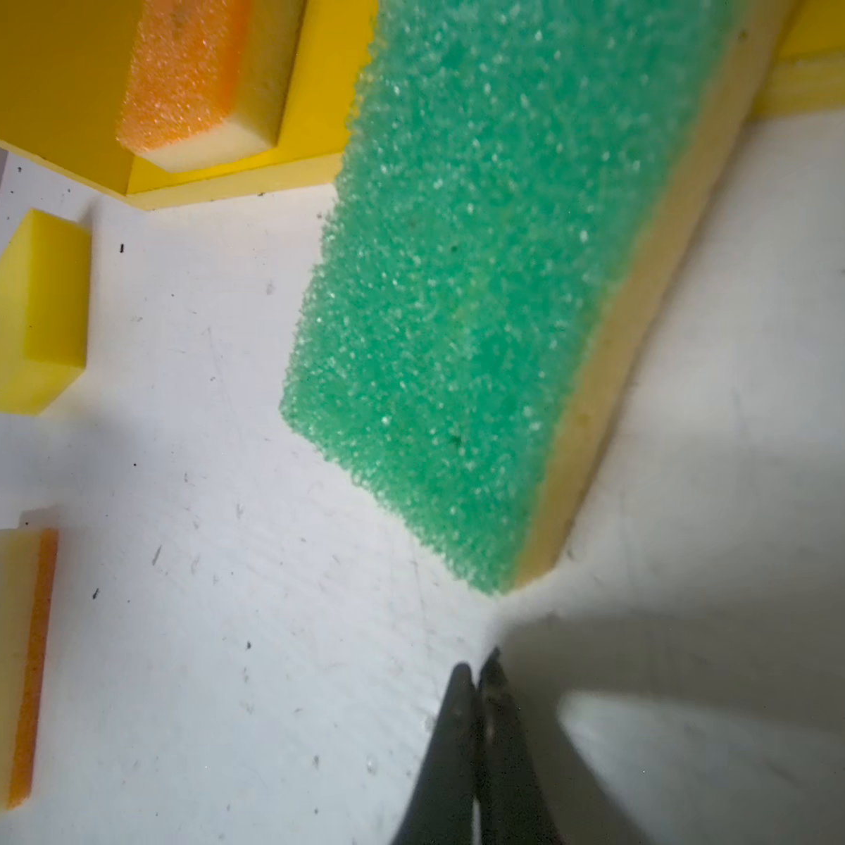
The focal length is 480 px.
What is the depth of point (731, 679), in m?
0.08
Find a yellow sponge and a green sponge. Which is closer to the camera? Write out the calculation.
Yellow sponge: at (41, 274), depth ~ 24.6 cm
Green sponge: at (548, 121), depth ~ 7.5 cm
Compare the depths: 7.5 < 24.6
Closer to the camera: green sponge
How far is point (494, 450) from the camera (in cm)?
8.1
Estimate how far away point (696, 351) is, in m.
0.09
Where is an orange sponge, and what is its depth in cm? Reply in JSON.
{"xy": [210, 68], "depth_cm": 13.9}
